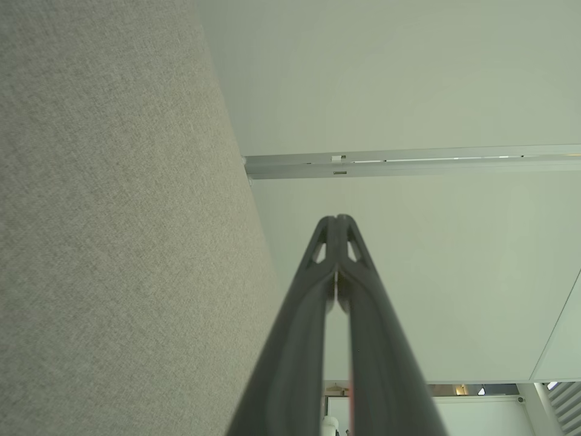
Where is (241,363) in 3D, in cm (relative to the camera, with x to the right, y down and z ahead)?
(-6.0, 18.3, 38.3)

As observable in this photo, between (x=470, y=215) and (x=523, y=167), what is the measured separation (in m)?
0.164

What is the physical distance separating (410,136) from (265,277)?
17.06 inches

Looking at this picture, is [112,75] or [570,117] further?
[570,117]

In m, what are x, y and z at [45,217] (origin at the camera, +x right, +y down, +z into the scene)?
(-0.118, 0.000, 0.153)

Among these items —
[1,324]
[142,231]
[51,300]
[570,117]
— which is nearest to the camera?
[1,324]

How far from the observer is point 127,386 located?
0.665 feet

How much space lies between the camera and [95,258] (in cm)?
18.0

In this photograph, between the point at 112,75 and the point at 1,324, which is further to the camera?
the point at 112,75

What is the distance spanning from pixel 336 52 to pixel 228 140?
0.338m

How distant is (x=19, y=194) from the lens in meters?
0.142

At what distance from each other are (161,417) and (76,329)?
115mm

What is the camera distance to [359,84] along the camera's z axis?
58.5cm

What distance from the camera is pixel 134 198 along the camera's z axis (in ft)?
0.686

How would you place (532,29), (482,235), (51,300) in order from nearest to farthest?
(51,300) < (532,29) < (482,235)

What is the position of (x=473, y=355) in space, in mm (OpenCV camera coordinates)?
(639, 483, 964)

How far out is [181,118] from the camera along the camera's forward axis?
265mm

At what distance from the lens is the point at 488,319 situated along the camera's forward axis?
87.6cm

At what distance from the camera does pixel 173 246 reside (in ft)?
0.820

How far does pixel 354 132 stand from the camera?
2.116 feet

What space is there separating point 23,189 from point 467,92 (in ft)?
2.185

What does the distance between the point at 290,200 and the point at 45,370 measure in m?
0.637

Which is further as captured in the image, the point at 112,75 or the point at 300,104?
the point at 300,104
